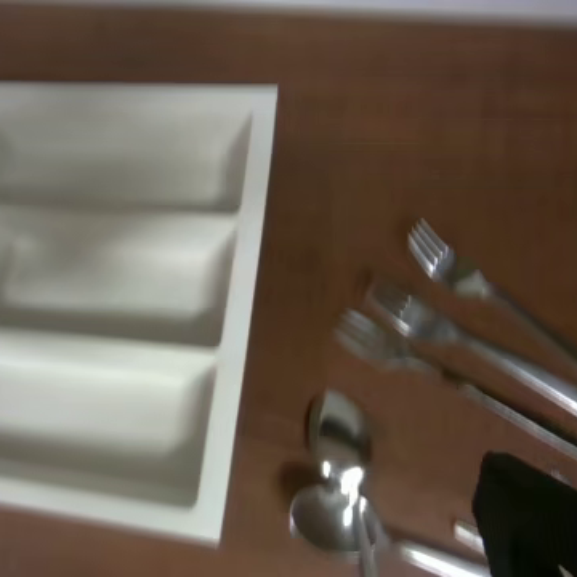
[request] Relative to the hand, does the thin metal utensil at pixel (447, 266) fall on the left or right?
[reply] right
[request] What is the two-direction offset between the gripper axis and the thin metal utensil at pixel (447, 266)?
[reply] right: 6.8 inches, down: 3.2 inches
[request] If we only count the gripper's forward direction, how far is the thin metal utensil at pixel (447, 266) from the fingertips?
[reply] roughly 11.9 inches
